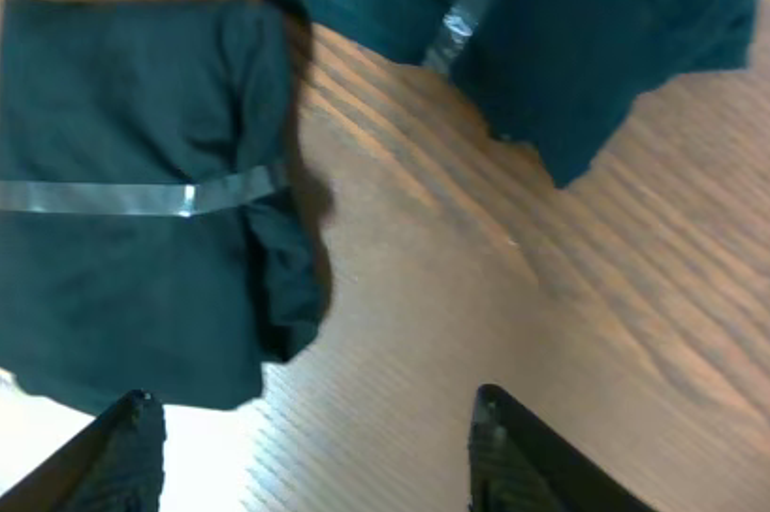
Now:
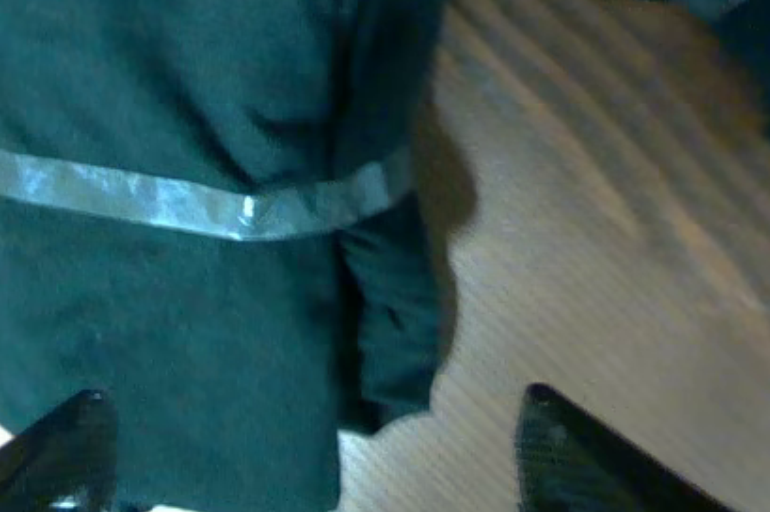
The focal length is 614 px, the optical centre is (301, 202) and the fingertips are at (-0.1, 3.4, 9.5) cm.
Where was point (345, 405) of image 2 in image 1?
[259, 323]
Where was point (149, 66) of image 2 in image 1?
[120, 118]
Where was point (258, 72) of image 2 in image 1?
[188, 116]
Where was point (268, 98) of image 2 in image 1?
[195, 130]
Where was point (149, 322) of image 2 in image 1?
[127, 281]
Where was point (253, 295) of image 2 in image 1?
[194, 250]
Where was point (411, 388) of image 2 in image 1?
[303, 315]
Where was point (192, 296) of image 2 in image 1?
[155, 258]
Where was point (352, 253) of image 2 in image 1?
[253, 219]
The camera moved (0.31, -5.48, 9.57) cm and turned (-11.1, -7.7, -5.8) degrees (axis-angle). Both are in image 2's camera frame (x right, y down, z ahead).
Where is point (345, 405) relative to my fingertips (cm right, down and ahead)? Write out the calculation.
In image 1: (259, 323)
Lens distortion: small
With the camera's turn undone = (259, 323) rotated by (11.1, 7.7, 5.8) degrees = (336, 202)
Disparity in y = 202 − 405 = -203 px
Pixels from centre = 202 − 202 = 0 px
Depth = (focal length × move down − pixels from centre × move ahead) / disparity = (614 × (-5.48) − 0 × 9.57) / (-203) = (-3364.72 − 0) / (-203) = -3364.72 / (-203) = 16.6 cm
Right of the camera = (x − centre x) × depth / focal length = (345 − 301) × 16.6 / 614 = 1.2 cm
Down from the camera = (y − centre y) × depth / focal length = (405 − 202) × 16.6 / 614 = 5.5 cm
From the fingertips = (right, down, depth) − fingertips = (1.2, 5.5, 16.6) − (-0.1, 3.4, 9.5) = (1.3, 2.1, 7.1) cm
Between the fingers? no
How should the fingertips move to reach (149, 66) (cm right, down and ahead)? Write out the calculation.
In image 1: (120, 118)
Lens distortion: small
With the camera's turn undone = (120, 118) rotated by (11.1, 7.7, 5.8) degrees = (216, -18)
Disparity in y = -18 − 66 = -84 px
Pixels from centre = -18 − 202 = -220 px
Depth = (focal length × move down − pixels from centre × move ahead) / disparity = (614 × (-5.48) − (-220) × 9.57) / (-84) = (-3364.72 − (-2105.4)) / (-84) = -1259.32 / (-84) = 15.0 cm
Right of the camera = (x − centre x) × depth / focal length = (149 − 301) × 15.0 / 614 = -3.7 cm
Down from the camera = (y − centre y) × depth / focal length = (66 − 202) × 15.0 / 614 = -3.3 cm
From the fingertips = (right, down, depth) − fingertips = (-3.7, -3.3, 15.0) − (-0.1, 3.4, 9.5) = (-3.6, -6.7, 5.5) cm
Between the fingers? no
